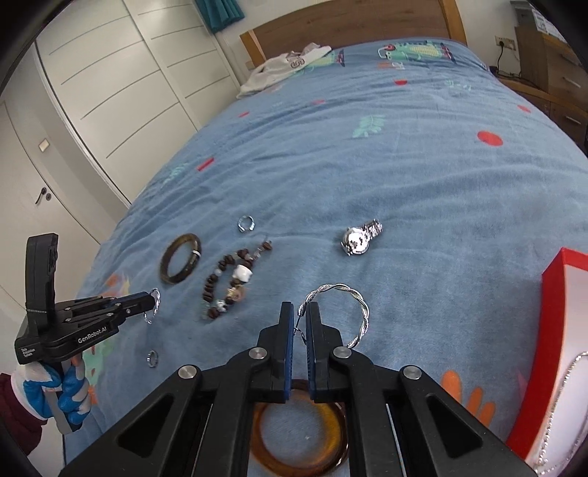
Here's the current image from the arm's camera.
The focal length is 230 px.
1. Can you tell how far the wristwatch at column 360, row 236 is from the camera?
Close to 18.7 cm.
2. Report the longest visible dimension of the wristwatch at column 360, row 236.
My estimate is 3.7 cm.
